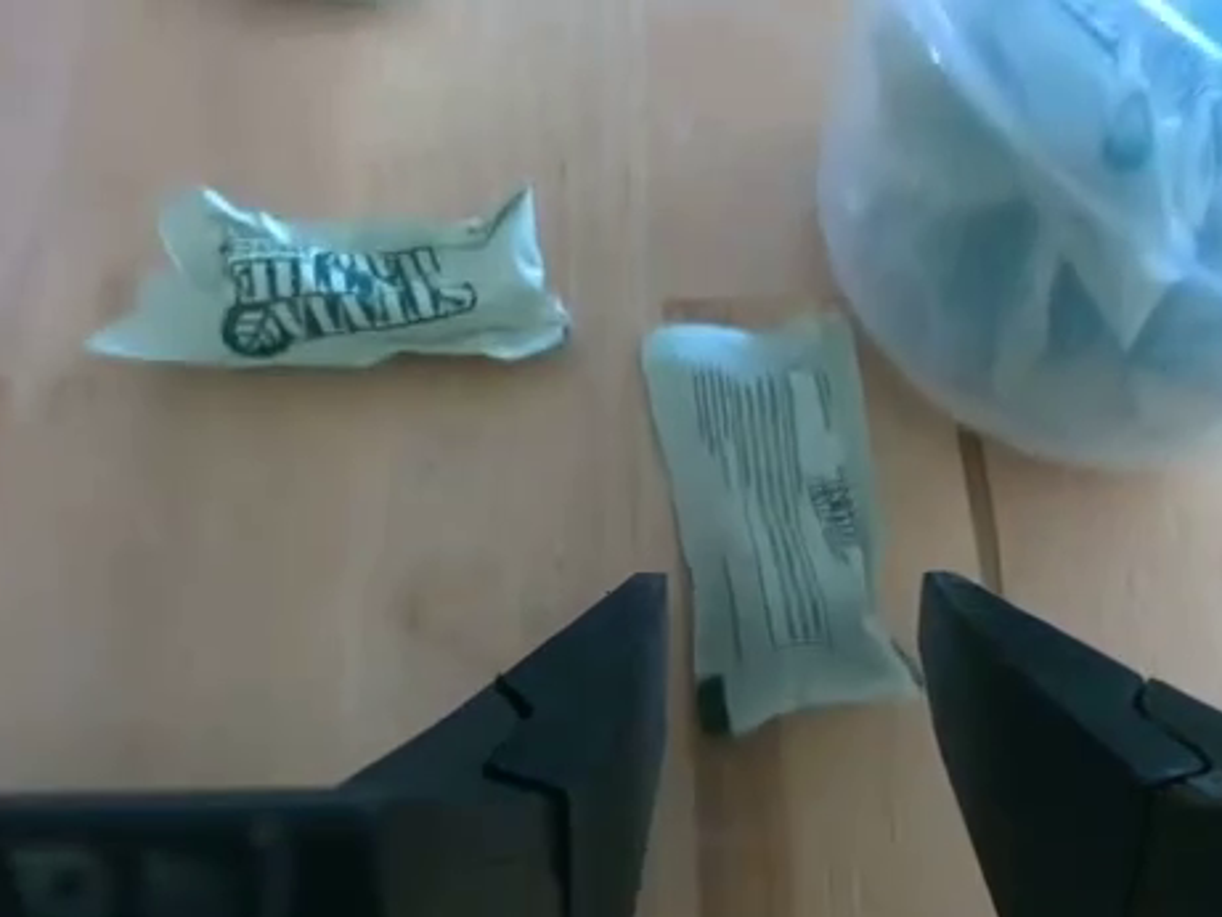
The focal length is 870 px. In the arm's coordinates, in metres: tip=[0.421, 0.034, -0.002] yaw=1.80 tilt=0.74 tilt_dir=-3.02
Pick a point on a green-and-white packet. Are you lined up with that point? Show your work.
Green-and-white packet: at (287, 292)
Going straight down, the gripper lands at: (814, 623)
Gap right in the picture: about -0.070 m
Gap up in the picture: about 0.042 m
Picture right, in the arm's axes = (cos(yaw), sin(yaw)) = (cos(1.80), sin(1.80)) = (-0.227, 0.974)
Picture up, in the arm's axes = (-sin(yaw), cos(yaw)) = (-0.974, -0.227)
Move = gap right * picture right + gap up * picture up = -0.070 * (-0.227, 0.974) + 0.042 * (-0.974, -0.227) = (-0.025, -0.078) m
Goal = tip + move = (0.421, 0.034) + (-0.025, -0.078) = (0.396, -0.044) m
Length of the move = sqrt((-0.025)^2 + (-0.078)^2) = 0.082 m
Lined up (within 0.02 m)? 0.082 >= 0.02, so no
